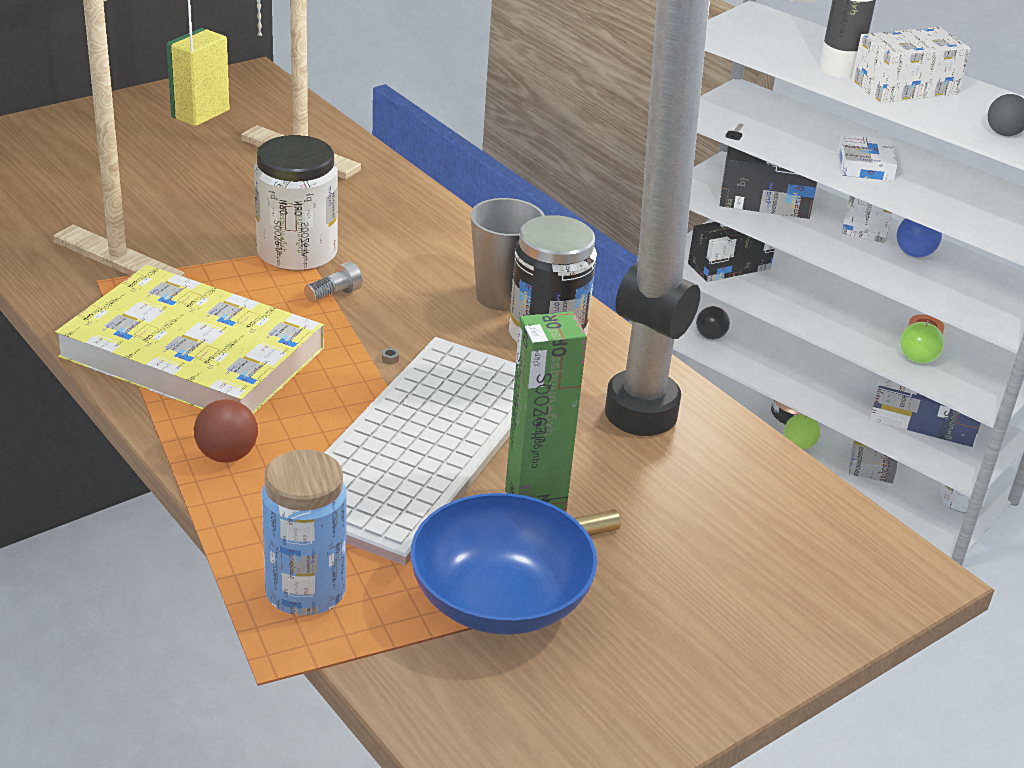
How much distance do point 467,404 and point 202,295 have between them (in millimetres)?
307

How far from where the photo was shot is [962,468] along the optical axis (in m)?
2.323

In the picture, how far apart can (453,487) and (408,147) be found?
185.4cm

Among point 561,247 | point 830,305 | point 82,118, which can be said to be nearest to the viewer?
point 561,247

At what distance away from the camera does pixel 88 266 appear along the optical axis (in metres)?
1.617

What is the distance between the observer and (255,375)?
1.424m

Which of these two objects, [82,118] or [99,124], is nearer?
[99,124]

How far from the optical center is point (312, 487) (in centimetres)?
114.8

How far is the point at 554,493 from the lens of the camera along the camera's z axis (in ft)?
4.341

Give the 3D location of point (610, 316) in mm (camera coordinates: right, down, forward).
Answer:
(105, -72, 1608)

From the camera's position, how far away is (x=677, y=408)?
144.2 centimetres

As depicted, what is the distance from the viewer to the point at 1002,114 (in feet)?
6.667

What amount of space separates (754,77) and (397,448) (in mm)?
1372

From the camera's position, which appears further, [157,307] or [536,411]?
[157,307]

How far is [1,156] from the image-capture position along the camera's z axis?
1.799m

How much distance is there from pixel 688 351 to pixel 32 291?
124.6 centimetres

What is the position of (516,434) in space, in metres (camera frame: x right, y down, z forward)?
(0.004, 0.043, 1.298)

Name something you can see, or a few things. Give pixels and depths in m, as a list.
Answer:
- keyboard (422, 444): 1.377 m
